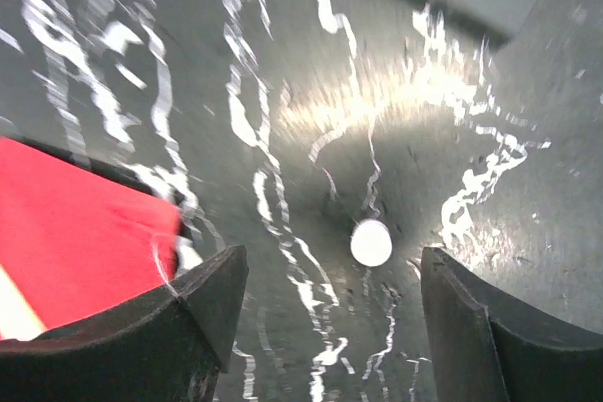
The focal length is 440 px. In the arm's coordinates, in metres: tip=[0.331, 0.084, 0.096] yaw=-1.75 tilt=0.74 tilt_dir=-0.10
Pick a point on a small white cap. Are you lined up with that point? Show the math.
Small white cap: pixel (371, 242)
Where the gripper would land if lowered straight down: (349, 215)
Error right in the picture: about 0.013 m
Error up in the picture: about -0.010 m
Picture right, in the arm's axes = (cos(yaw), sin(yaw)) = (cos(-1.75), sin(-1.75)) = (-0.178, -0.984)
Picture up, in the arm's axes = (-sin(yaw), cos(yaw)) = (0.984, -0.178)
Move = error right * picture right + error up * picture up = 0.013 * (-0.178, -0.984) + (-0.010) * (0.984, -0.178) = (-0.012, -0.011) m
New position = tip + move = (0.331, 0.084) + (-0.012, -0.011) = (0.319, 0.073) m
Length of the move = sqrt((-0.012)^2 + (-0.011)^2) = 0.016 m
Lined up (within 0.02 m)? 0.016 < 0.02, so yes
